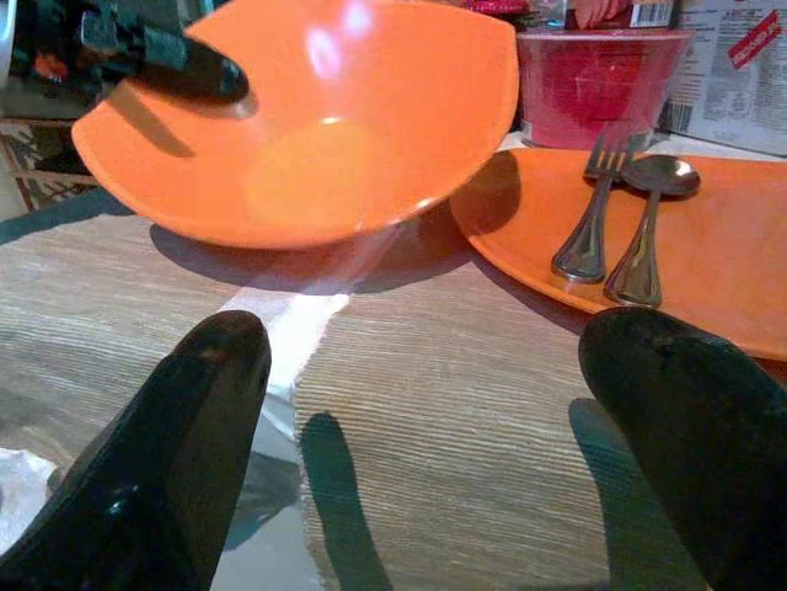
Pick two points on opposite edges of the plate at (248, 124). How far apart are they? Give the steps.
Real size: about 18.7 cm
Edges: (76, 124), (509, 124)
Size in the image = 509 - 76 = 433 px
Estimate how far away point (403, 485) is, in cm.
13.3
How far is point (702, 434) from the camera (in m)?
0.068
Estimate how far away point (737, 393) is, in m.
0.065
